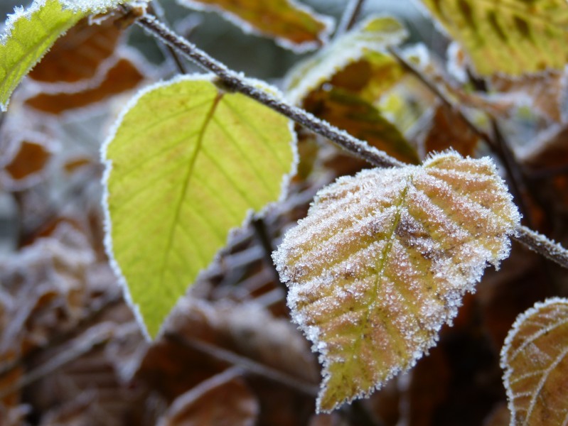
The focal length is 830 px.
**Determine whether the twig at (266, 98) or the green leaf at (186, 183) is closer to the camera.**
twig

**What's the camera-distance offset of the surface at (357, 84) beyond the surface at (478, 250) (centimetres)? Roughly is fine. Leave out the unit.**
9

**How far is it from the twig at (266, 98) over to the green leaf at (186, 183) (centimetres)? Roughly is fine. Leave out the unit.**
3

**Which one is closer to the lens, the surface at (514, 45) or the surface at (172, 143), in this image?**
surface at (172, 143)

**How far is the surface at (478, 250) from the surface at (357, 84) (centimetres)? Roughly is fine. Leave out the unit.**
10

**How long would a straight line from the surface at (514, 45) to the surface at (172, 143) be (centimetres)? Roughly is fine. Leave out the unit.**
9

